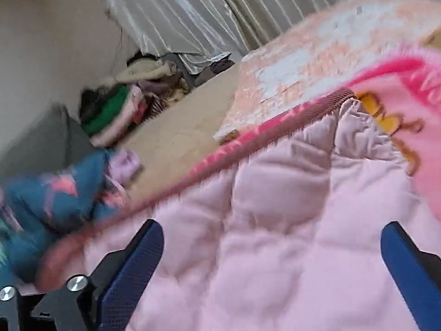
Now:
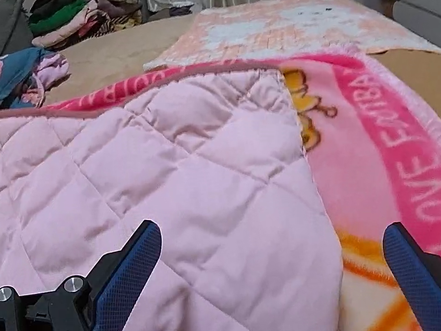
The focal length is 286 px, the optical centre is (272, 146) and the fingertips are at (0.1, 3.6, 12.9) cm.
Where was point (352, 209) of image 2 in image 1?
out of view
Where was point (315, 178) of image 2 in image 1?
[428, 205]
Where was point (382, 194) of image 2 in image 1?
out of view
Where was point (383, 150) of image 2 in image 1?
out of view
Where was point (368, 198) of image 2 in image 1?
out of view
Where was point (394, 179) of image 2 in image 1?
out of view
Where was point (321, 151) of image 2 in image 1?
[424, 173]
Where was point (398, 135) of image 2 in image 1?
out of view
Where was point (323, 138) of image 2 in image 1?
[420, 158]
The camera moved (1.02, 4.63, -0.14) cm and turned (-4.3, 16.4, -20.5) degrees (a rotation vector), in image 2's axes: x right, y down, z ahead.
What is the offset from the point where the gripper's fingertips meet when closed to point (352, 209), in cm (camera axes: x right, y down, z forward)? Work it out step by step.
In image 1: out of view, so can't triangulate
Depth: about 26.3 cm
Right of the camera: about 7.8 cm
Down from the camera: about 6.0 cm
From the fingertips = (right, down, depth) - fingertips = (7.8, 6.0, 26.3) - (0.1, 3.6, 12.9) = (7.7, 2.4, 13.4) cm
Between the fingers? no
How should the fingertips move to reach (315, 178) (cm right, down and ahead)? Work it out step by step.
In image 1: (428, 205)
Lens distortion: too large to triangulate
Depth: about 30.3 cm
Right of the camera = (x - centre x) * depth / focal length = (315 - 272) * 30.3 / 286 = 4.6 cm
Down from the camera = (y - centre y) * depth / focal length = (178 - 146) * 30.3 / 286 = 3.4 cm
From the fingertips = (right, down, depth) - fingertips = (4.6, 3.4, 30.3) - (0.1, 3.6, 12.9) = (4.5, -0.2, 17.4) cm
Between the fingers? no
